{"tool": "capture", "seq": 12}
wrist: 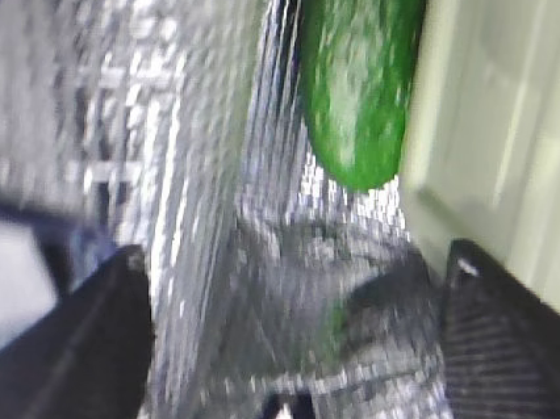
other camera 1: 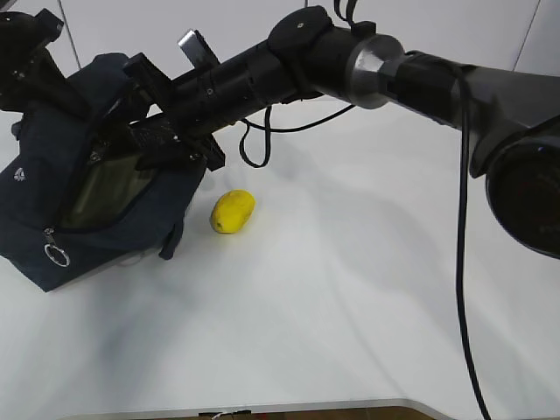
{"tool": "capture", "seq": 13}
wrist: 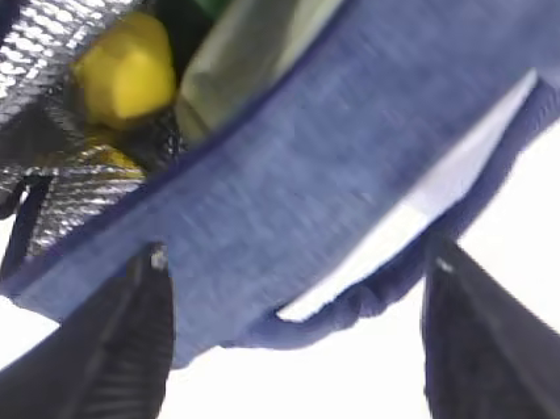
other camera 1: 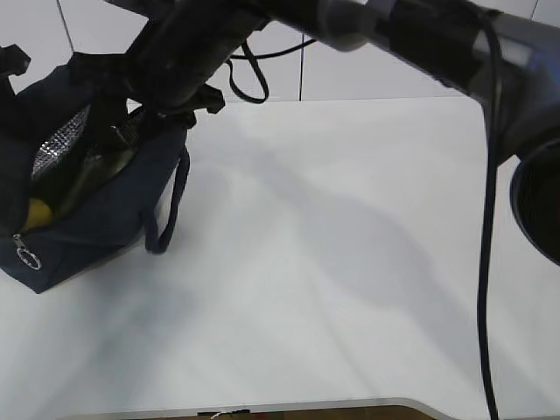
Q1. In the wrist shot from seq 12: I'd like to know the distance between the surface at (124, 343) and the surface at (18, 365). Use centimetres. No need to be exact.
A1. That's roughly 2 cm.

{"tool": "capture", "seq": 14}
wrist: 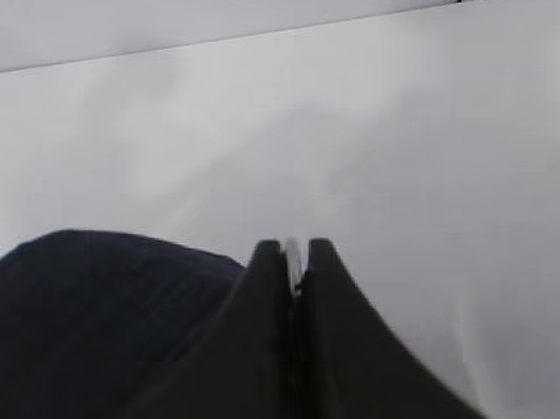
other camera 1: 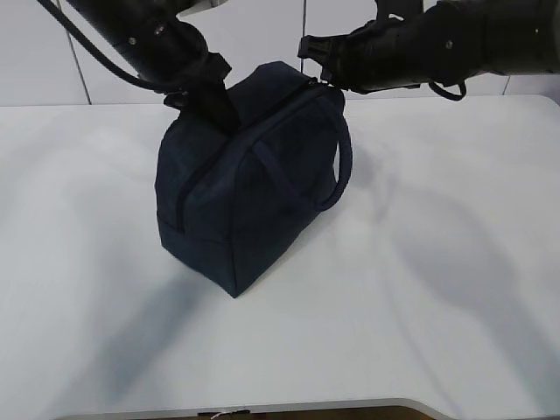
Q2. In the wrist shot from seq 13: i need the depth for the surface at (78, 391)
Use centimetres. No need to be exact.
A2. I'd say 8 cm.

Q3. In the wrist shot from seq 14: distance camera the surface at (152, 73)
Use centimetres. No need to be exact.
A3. 51 cm, roughly.

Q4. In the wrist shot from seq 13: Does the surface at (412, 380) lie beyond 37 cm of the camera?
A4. no

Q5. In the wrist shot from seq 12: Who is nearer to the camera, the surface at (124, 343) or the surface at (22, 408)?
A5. The surface at (22, 408) is nearer.

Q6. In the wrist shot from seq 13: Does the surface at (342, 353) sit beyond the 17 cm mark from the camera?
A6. yes

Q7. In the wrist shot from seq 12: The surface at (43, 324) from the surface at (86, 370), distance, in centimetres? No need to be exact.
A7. Best guess: 1 cm.

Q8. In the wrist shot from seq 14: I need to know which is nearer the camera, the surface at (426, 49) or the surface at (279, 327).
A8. Going with the surface at (279, 327).

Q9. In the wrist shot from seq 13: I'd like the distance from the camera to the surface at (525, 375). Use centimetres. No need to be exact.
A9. The depth is 8 cm.

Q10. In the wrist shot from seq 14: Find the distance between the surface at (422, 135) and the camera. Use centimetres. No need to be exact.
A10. That's 38 cm.

